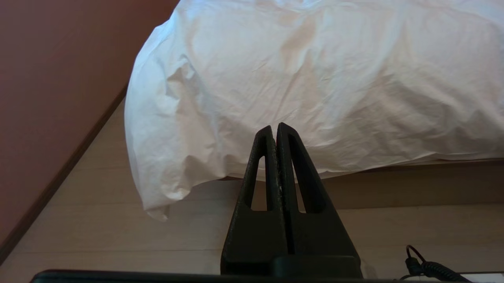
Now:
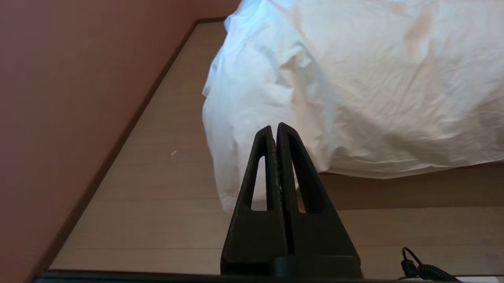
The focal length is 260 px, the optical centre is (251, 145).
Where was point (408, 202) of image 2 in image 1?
[343, 204]
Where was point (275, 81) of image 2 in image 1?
[166, 93]
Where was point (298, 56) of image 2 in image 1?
[183, 68]
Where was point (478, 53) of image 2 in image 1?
[348, 63]
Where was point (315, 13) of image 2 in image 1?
[209, 25]
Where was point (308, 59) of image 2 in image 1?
[192, 71]
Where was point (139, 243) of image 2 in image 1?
[85, 246]
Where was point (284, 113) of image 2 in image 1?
[170, 123]
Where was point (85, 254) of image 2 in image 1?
[32, 258]
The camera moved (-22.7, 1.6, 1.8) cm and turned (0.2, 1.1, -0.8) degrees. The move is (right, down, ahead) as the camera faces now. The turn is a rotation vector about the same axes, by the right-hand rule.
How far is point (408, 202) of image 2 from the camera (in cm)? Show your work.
In image 1: (343, 204)
Lens distortion: small
Without the rotation = (343, 204) rotated by (-0.2, -1.1, 0.8) degrees = (337, 206)
Shift in x = 337 - 408 = -71 px
Pixels from centre = 337 - 251 = 86 px
Depth = (focal length * move right - pixels from centre * move ahead) / shift = (260 * (-22.7) - 86 * 1.8) / (-71) = (-5902 - 154.8) / (-71) = -6056.8 / (-71) = 85.3 cm
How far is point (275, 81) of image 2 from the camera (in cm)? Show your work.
In image 1: (166, 93)
Lens distortion: small
Without the rotation = (166, 93) rotated by (-0.2, -1.1, 0.8) degrees = (161, 92)
Shift in x = 161 - 275 = -114 px
Pixels from centre = 161 - 251 = -90 px
Depth = (focal length * move right - pixels from centre * move ahead) / shift = (260 * (-22.7) - (-90) * 1.8) / (-114) = (-5902 - (-162)) / (-114) = -5740 / (-114) = 50.4 cm
